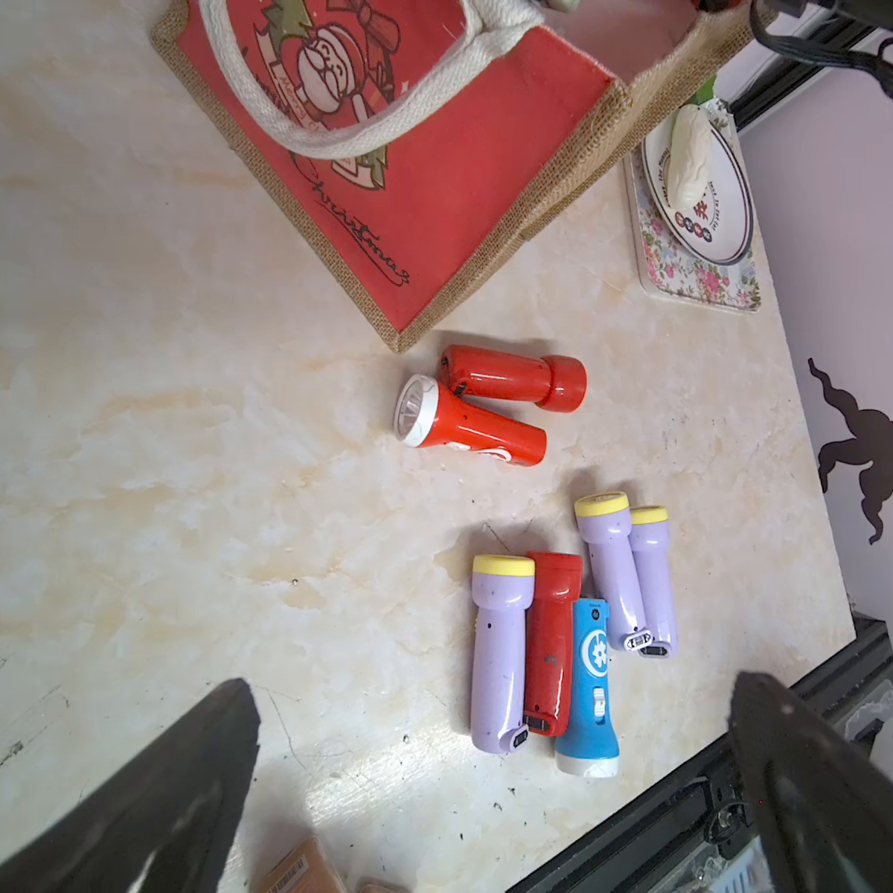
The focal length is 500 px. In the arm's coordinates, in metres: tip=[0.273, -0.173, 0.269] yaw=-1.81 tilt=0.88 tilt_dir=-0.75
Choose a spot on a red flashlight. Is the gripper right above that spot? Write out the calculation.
Red flashlight: pixel (477, 373)
Going straight down, the gripper lands at: (281, 618)
Gap right in the image ~ 0.117 m
Gap up in the image ~ 0.162 m
Image right, in the arm's axes = (cos(yaw), sin(yaw)) = (cos(-1.81), sin(-1.81)) = (-0.237, -0.972)
Image up, in the arm's axes = (-sin(yaw), cos(yaw)) = (0.972, -0.237)
Move = gap right * image right + gap up * image up = 0.117 * (-0.237, -0.972) + 0.162 * (0.972, -0.237) = (0.130, -0.152) m
New position = tip + move = (0.273, -0.173) + (0.130, -0.152) = (0.403, -0.325) m
Distance to move = sqrt(0.130**2 + (-0.152)**2) = 0.200 m
Lined up (within 0.02 m)? 0.200 >= 0.02, so no
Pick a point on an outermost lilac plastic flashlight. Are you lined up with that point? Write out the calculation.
Outermost lilac plastic flashlight: pixel (501, 581)
Going straight down, the gripper lands at: (281, 618)
Gap right in the image ~ 0.137 m
Gap up in the image ~ 0.020 m
Image right, in the arm's axes = (cos(yaw), sin(yaw)) = (cos(-1.81), sin(-1.81)) = (-0.237, -0.972)
Image up, in the arm's axes = (-sin(yaw), cos(yaw)) = (0.972, -0.237)
Move = gap right * image right + gap up * image up = 0.137 * (-0.237, -0.972) + 0.020 * (0.972, -0.237) = (-0.013, -0.138) m
New position = tip + move = (0.273, -0.173) + (-0.013, -0.138) = (0.260, -0.311) m
Distance to move = sqrt((-0.013)**2 + (-0.138)**2) = 0.139 m
Lined up (within 0.02 m)? 0.139 >= 0.02, so no
